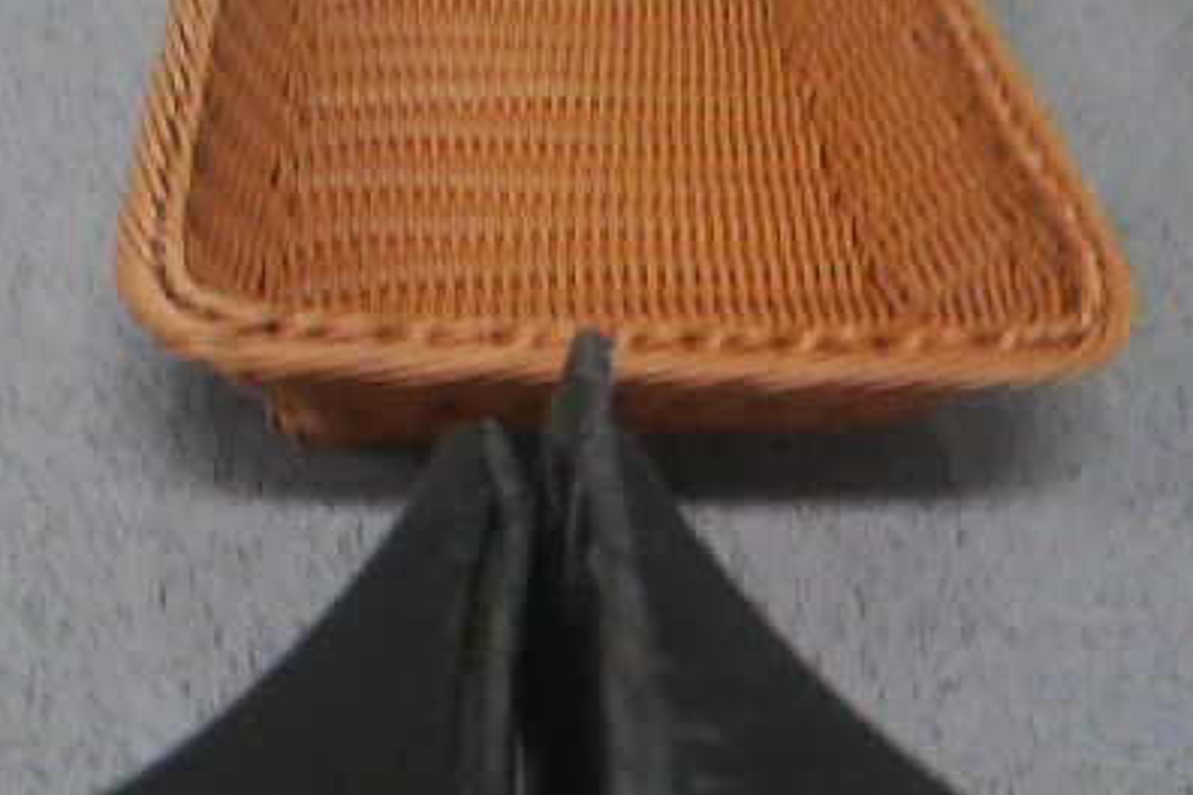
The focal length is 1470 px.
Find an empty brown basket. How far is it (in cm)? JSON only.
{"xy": [613, 85], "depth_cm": 49.7}
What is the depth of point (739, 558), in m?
0.367
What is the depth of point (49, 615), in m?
0.340
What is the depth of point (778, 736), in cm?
7.4
